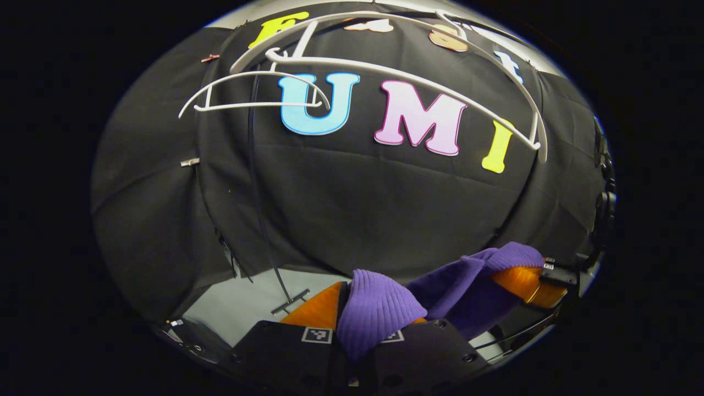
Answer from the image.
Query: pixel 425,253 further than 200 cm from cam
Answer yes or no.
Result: no
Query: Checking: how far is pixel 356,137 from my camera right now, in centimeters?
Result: Close to 60.1 cm.
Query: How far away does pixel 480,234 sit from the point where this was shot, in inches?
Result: Its depth is about 27.8 in.
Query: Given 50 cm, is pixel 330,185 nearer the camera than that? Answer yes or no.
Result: no
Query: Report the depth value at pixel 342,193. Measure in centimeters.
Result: Maybe 72.4 cm.
